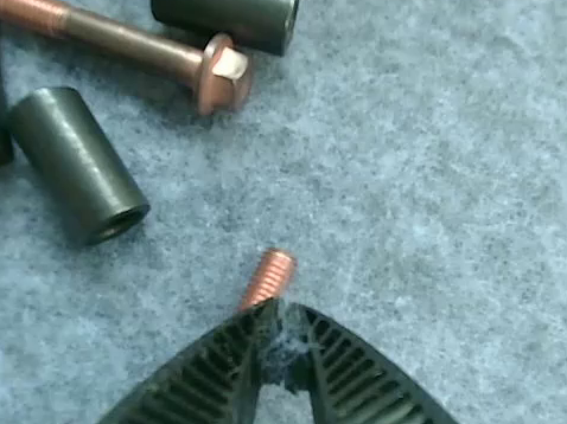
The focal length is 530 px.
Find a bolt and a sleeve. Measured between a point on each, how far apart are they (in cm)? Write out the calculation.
Bolt: pixel (107, 33), depth ≈ 12.9 cm
Sleeve: pixel (77, 162), depth ≈ 11.9 cm
Offset across the image ≈ 3.2 cm
Depth offset = 12.9 - 11.9 = 1.0 cm
Distance = sqrt(offset across the image^2 + depth offset^2) = sqrt(3.2^2 + 1.0^2) = 3.4 cm
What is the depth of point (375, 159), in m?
0.142
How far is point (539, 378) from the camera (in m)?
0.140
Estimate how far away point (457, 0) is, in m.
0.150
